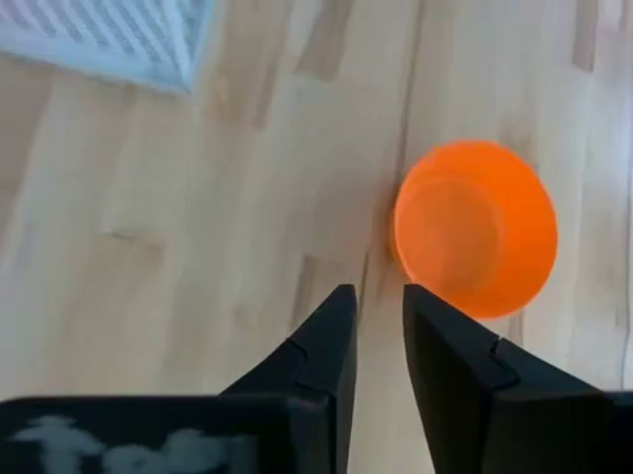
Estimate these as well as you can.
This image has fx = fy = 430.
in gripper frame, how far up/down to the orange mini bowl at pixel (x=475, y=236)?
Down: 6.0 cm.
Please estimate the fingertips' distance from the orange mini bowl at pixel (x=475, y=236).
Roughly 23.5 cm.
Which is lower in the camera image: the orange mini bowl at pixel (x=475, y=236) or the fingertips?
The fingertips.
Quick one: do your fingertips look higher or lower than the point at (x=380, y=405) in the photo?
Higher.
